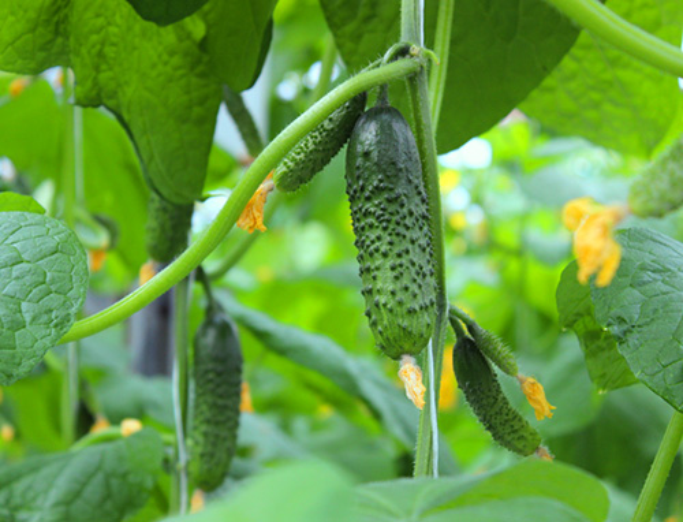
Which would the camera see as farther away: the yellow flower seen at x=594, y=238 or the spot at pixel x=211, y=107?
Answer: the spot at pixel x=211, y=107
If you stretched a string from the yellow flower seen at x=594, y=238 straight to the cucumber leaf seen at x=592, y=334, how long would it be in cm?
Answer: 17.4 centimetres
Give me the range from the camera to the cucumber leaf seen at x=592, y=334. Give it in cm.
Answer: 62.3 centimetres
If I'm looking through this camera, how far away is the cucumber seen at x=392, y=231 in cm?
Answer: 51.4 centimetres
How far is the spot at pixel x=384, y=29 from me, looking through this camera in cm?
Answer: 66.6 centimetres
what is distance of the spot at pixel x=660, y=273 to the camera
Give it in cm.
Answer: 54.6 centimetres
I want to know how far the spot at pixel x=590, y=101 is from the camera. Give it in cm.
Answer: 78.6 centimetres
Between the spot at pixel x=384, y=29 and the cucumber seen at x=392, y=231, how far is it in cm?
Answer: 18.7 centimetres
